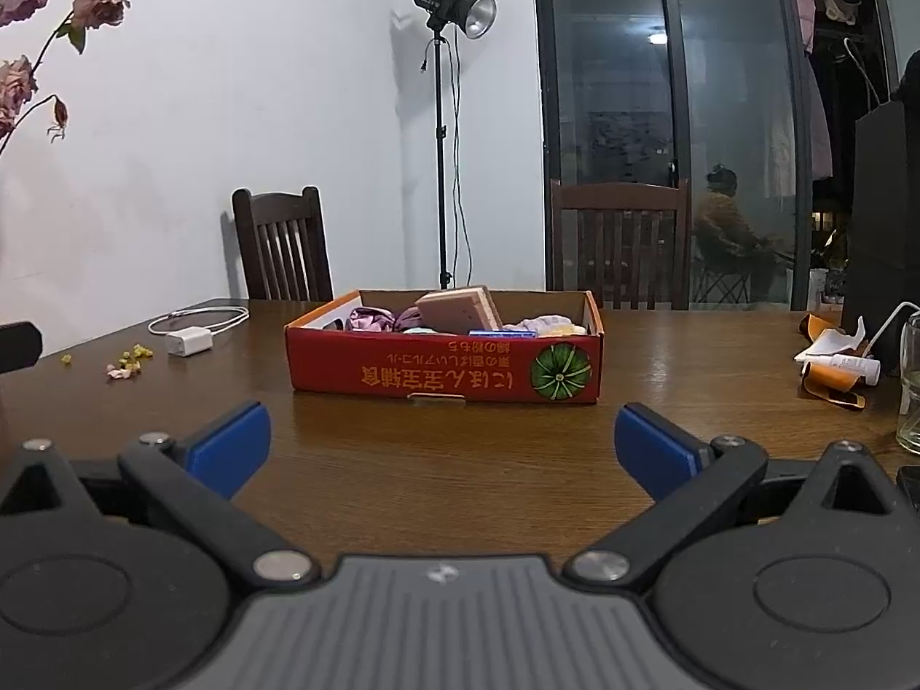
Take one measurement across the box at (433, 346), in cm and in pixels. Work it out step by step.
Actual size ≈ 32.6 cm
Endpoints: (285, 345), (601, 348)
Apparent size = √((601 − 285)² + (348 − 345)²) = 316 px
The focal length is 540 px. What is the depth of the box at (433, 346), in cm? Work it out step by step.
Depth = focal length × actual size ÷ apparent size = 540 × 32.6 ÷ 316 = 55.7 cm
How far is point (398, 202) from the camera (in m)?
2.283
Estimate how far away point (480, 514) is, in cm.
33.9
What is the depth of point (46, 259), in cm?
69.2
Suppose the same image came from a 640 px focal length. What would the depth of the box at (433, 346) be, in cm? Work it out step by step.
Depth = focal length × actual size ÷ apparent size = 640 × 32.6 ÷ 316 = 66.0 cm
